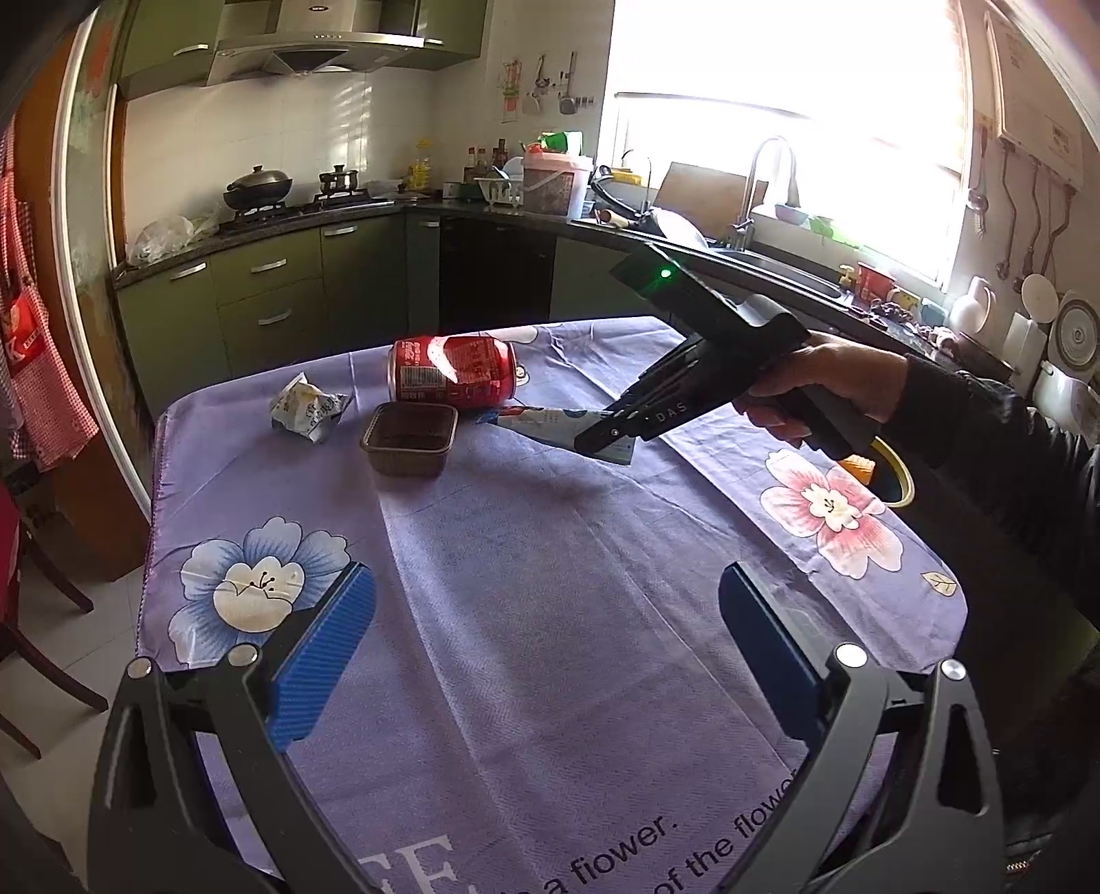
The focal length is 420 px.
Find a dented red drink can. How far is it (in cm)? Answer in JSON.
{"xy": [460, 371], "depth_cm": 35.1}
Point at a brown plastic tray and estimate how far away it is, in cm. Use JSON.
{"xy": [391, 436], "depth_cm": 33.6}
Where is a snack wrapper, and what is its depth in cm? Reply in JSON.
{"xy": [303, 408], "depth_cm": 31.9}
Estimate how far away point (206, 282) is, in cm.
107.2
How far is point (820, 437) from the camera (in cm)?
25.3
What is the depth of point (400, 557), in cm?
24.5
